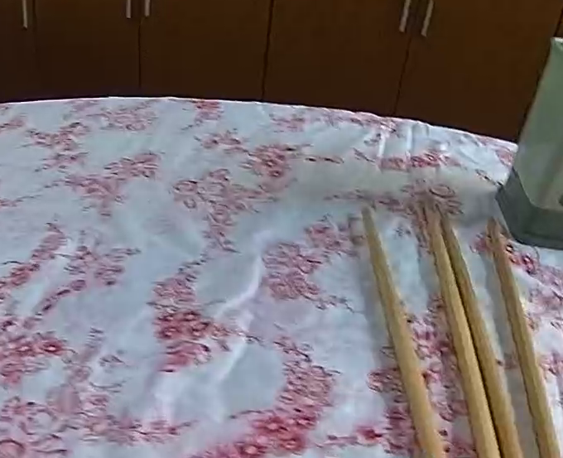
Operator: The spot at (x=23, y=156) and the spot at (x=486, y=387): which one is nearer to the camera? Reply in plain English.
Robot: Weighing the spot at (x=23, y=156) against the spot at (x=486, y=387) for camera distance, the nearer is the spot at (x=486, y=387).
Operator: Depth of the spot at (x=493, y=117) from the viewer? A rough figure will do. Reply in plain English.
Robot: From the lens, the spot at (x=493, y=117) is about 1338 millimetres away.
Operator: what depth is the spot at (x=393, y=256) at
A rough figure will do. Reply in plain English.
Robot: Measured from the camera, the spot at (x=393, y=256) is 232 millimetres away.
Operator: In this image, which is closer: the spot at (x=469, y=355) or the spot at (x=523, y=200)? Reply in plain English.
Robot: In the comparison between the spot at (x=469, y=355) and the spot at (x=523, y=200), the closer to the camera is the spot at (x=469, y=355).
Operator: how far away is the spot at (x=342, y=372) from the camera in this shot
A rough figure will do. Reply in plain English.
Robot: The range from the camera to the spot at (x=342, y=372) is 175 millimetres.
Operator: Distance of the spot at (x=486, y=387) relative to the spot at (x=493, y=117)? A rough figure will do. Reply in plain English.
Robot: The distance separating the spot at (x=493, y=117) and the spot at (x=486, y=387) is roughly 1333 millimetres.
